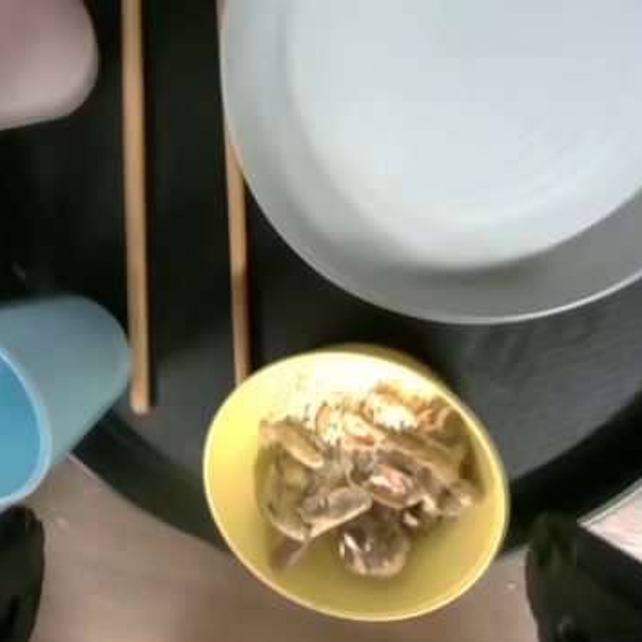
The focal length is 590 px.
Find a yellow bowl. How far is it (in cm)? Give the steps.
Position in the image: (454, 552)
Opposite edges: (250, 380), (462, 591)
Apparent span = √((462 − 250)² + (591 − 380)²) = 299 px
True span ≈ 11.6 cm
Depth = focal length × true span / apparent span = 590 × 11.6 / 299 = 22.9 cm
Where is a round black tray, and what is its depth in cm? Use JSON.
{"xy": [603, 387], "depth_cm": 23.4}
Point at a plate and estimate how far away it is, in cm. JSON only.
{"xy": [497, 147], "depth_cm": 22.0}
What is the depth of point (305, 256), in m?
0.235
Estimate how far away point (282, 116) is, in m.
0.237
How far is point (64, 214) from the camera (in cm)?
28.4
